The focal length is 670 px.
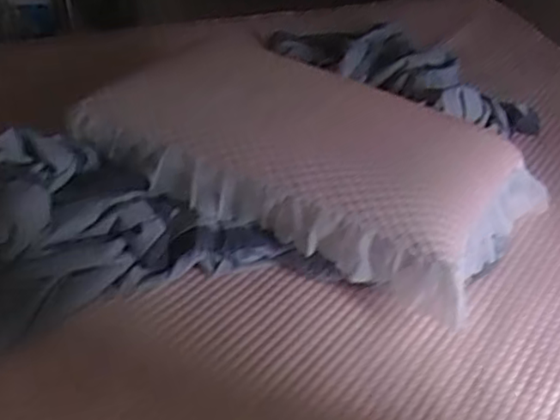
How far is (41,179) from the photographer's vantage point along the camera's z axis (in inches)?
41.49

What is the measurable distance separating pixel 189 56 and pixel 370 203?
1.711ft

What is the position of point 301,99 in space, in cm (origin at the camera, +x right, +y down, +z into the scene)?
(4.0, -19.8, 119.3)

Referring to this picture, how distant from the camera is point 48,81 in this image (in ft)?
5.00

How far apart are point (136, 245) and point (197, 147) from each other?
7.23 inches

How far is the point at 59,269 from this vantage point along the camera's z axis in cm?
97.6

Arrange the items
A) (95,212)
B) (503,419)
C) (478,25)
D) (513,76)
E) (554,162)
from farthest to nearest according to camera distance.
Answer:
(478,25), (513,76), (554,162), (95,212), (503,419)

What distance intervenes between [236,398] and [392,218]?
1.070ft

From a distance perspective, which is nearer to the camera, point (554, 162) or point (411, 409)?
point (411, 409)

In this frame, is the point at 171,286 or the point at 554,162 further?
the point at 554,162

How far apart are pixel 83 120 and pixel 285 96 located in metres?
0.35

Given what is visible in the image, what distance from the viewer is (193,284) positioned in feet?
3.35

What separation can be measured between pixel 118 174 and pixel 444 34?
951 millimetres

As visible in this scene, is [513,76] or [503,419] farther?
[513,76]

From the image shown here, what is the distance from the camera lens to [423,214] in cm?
94.9

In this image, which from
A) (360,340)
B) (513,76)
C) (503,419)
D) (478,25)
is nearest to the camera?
(503,419)

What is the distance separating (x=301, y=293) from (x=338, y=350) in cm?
12.0

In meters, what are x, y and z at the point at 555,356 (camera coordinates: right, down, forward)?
(0.397, 0.212, 0.936)

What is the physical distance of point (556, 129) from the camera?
1325 millimetres

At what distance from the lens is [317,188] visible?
992mm

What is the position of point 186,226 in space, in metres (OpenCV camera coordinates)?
(-0.143, 0.025, 1.040)

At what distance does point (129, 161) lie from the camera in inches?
43.72

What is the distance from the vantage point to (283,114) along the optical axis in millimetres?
1146
